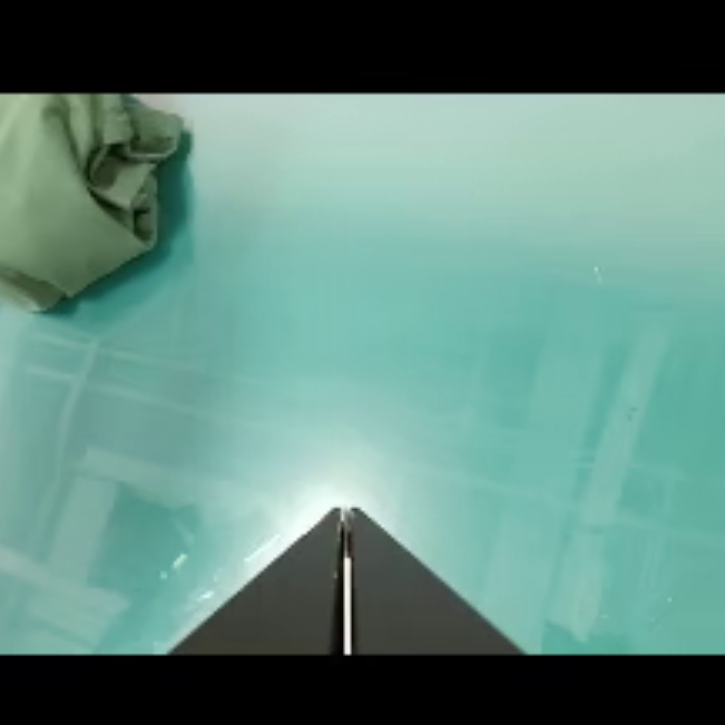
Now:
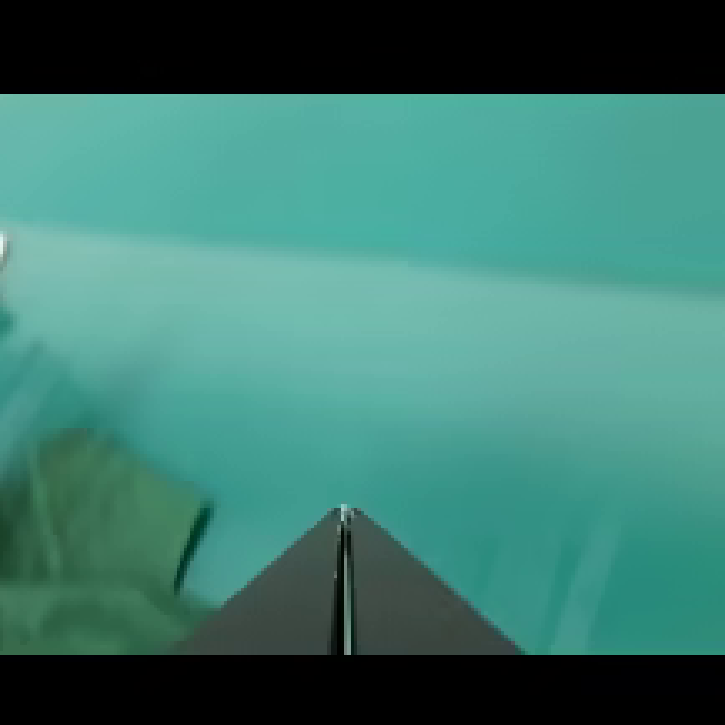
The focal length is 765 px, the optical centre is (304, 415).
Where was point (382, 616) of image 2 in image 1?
on the gripper
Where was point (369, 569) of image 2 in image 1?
on the gripper
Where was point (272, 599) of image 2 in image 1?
on the gripper
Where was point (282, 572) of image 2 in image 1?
on the gripper
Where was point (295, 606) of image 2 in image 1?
on the gripper
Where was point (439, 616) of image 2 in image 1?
on the gripper
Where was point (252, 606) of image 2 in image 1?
on the gripper
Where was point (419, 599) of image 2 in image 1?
on the gripper
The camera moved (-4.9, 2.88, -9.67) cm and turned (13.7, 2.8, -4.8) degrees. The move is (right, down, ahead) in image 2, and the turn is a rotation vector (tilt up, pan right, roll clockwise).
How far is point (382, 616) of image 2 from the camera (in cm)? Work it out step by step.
Match in image 1: it moves with the camera, so can't triangulate
Depth by eye ≈ 12.7 cm
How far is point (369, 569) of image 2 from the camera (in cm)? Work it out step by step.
Match in image 1: it moves with the camera, so can't triangulate
Depth by eye ≈ 14.2 cm
